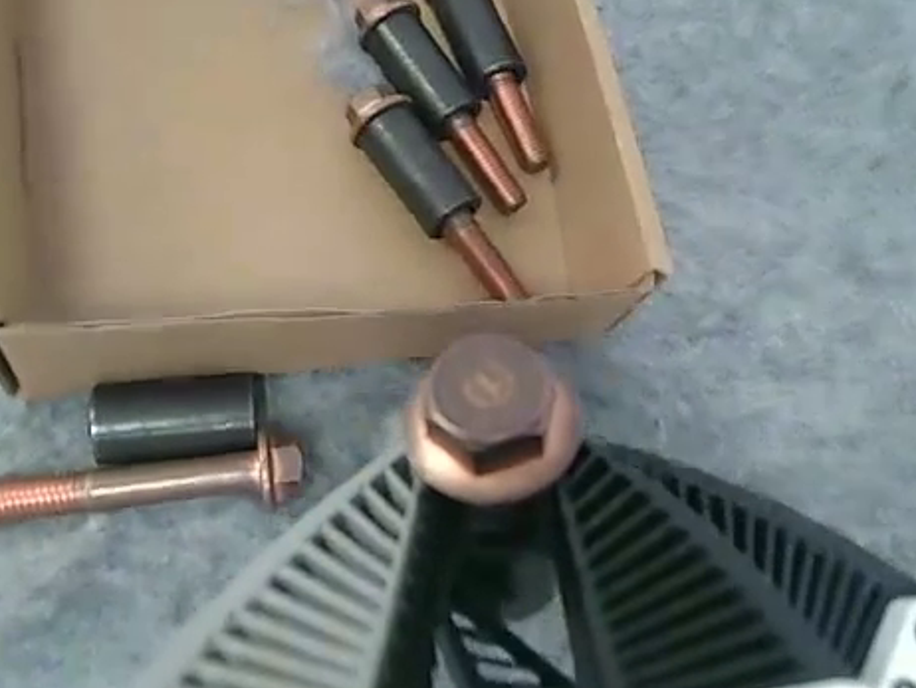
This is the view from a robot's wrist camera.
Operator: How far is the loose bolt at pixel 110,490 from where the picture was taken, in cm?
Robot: roughly 20.2 centimetres
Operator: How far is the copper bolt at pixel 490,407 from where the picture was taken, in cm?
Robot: roughly 11.3 centimetres
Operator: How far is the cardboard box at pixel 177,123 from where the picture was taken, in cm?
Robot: roughly 25.2 centimetres
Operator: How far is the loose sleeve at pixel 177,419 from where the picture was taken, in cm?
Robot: roughly 19.9 centimetres
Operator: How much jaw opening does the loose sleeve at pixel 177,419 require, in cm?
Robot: roughly 1.8 centimetres
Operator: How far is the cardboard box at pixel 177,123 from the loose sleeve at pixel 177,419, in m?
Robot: roughly 0.097 metres
